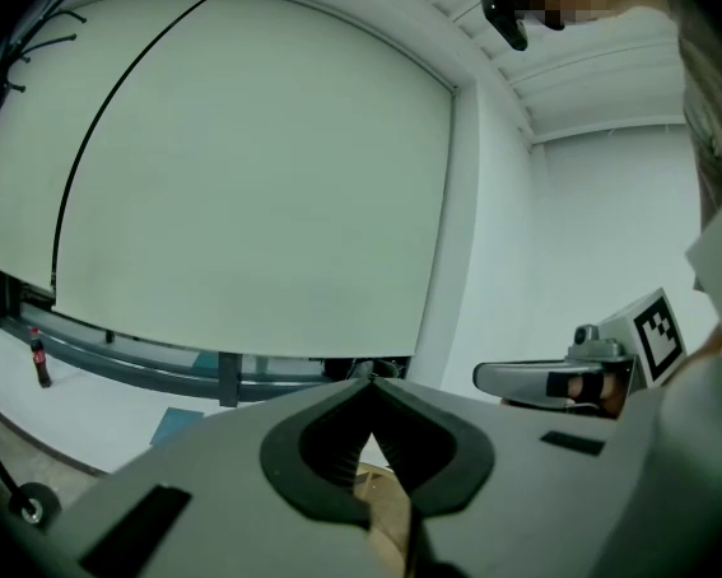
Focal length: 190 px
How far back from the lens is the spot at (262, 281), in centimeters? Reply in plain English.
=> The distance from the camera to the spot at (262, 281) comes out to 63.2 centimeters.
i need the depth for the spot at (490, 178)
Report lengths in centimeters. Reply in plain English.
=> Relative to the camera, the spot at (490, 178) sits at a depth of 86.9 centimeters.
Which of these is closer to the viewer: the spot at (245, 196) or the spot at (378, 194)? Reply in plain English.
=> The spot at (245, 196) and the spot at (378, 194) differ in depth, and the closer of them is the spot at (245, 196).
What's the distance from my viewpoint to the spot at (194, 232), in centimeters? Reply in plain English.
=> The depth of the spot at (194, 232) is 50.8 centimeters.
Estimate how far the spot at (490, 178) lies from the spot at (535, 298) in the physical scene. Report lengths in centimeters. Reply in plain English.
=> The distance of the spot at (535, 298) from the spot at (490, 178) is about 104.0 centimeters.
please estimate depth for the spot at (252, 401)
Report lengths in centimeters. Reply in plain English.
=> Relative to the camera, the spot at (252, 401) sits at a depth of 75.0 centimeters.
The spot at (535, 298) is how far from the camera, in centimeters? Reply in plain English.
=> As far as I can tell, the spot at (535, 298) is 122.3 centimeters from the camera.
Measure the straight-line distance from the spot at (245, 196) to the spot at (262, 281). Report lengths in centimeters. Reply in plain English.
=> A straight line from the spot at (245, 196) to the spot at (262, 281) would be 30.1 centimeters long.
